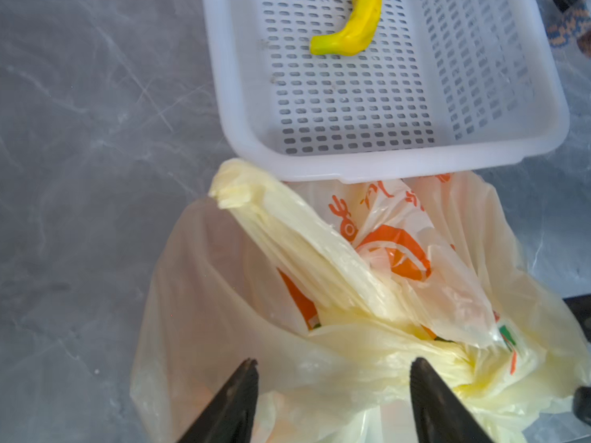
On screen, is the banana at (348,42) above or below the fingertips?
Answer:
above
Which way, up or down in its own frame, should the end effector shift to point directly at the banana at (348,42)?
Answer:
up
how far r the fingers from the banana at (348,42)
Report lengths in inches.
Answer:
11.0
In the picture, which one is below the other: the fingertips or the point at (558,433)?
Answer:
the point at (558,433)
